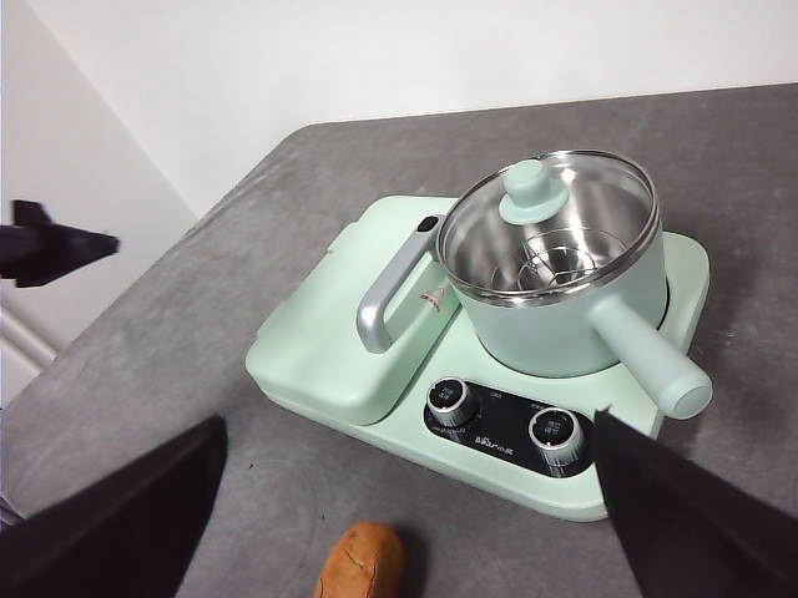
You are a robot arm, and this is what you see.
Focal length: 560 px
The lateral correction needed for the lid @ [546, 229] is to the right.
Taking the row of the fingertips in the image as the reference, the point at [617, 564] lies below it.
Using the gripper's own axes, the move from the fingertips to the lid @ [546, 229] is 3.8 inches to the right, 1.0 inches down and 11.0 inches forward.
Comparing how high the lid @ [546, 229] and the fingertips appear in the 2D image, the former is higher.
